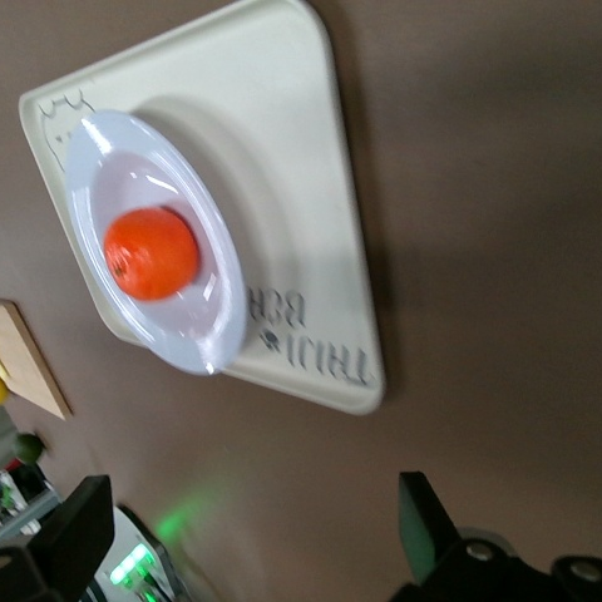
the plate at (126, 168) left-right relation to gripper: Left
claw tip to the orange at (151, 245) distance: 0.239 m
remaining gripper advance to the plate at (126, 168): 0.249 m
Camera frame vertical offset sign from the gripper's centerline for the plate at (126, 168): Up
